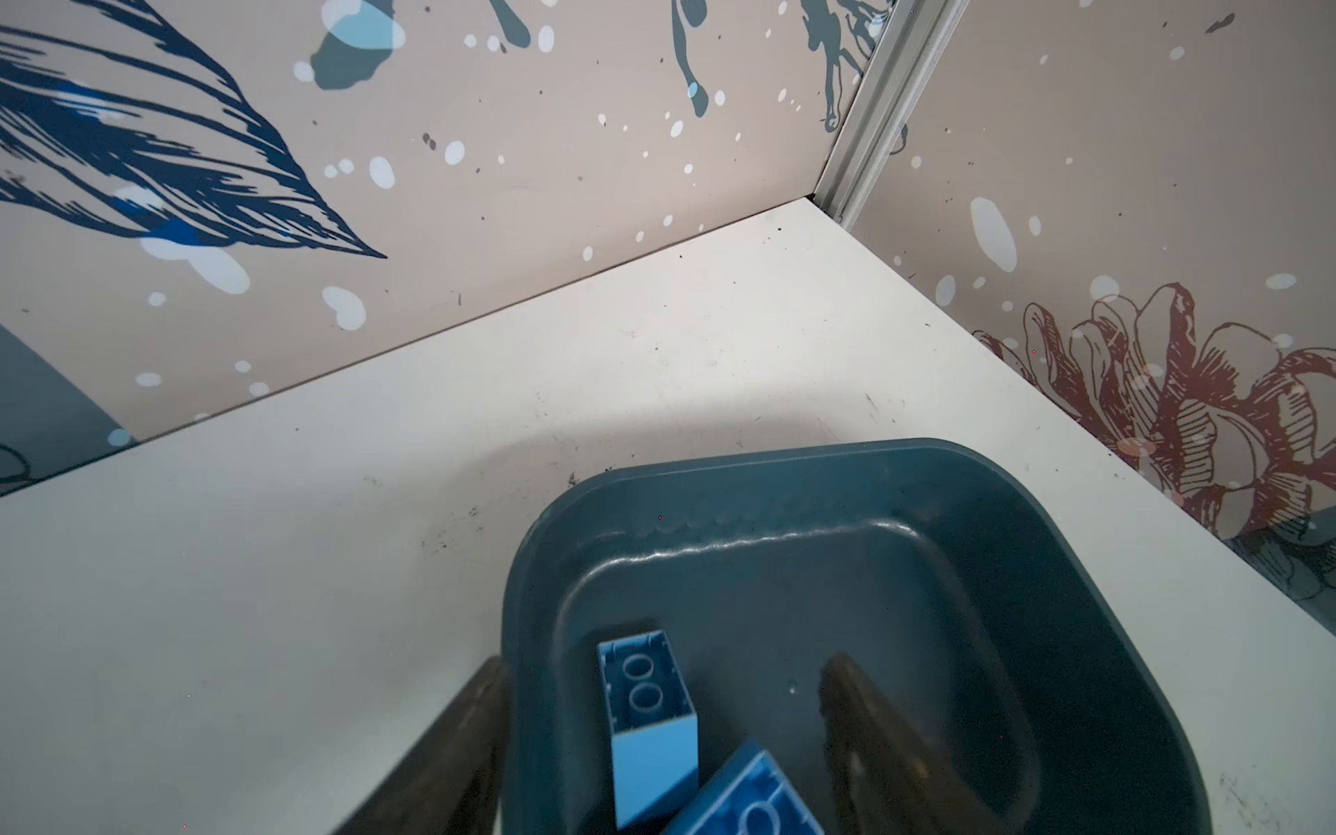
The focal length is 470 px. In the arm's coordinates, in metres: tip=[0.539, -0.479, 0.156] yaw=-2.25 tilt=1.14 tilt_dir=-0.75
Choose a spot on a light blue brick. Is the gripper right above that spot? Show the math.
Light blue brick: pixel (650, 722)
Spot straight below the gripper: (617, 732)
Error right in the image ≈ 0.012 m
Error up in the image ≈ 0.003 m
Image right, in the arm's axes = (cos(yaw), sin(yaw)) = (cos(-2.25), sin(-2.25)) = (-0.628, -0.778)
Image up, in the arm's axes = (-sin(yaw), cos(yaw)) = (0.778, -0.628)
Move = error right · image right + error up · image up = 0.012 · (-0.628, -0.778) + 0.003 · (0.778, -0.628) = (-0.005, -0.011) m
Target = tip + move = (0.539, -0.479) + (-0.005, -0.011) = (0.534, -0.490) m
Distance to move = √((-0.005)² + (-0.011)²) = 0.012 m
Lined up (within 0.02 m)? 0.012 < 0.02, so yes
